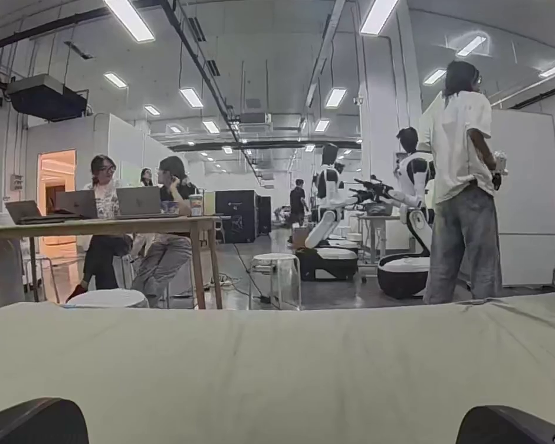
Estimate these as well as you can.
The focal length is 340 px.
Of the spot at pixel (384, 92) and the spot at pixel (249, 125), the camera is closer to the spot at pixel (384, 92).
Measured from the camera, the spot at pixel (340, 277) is 3.61 metres away.
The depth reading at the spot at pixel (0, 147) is 5.52 metres.
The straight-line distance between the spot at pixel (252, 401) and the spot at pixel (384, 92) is 6.16 metres.
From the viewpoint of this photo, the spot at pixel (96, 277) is 2.33 metres away.
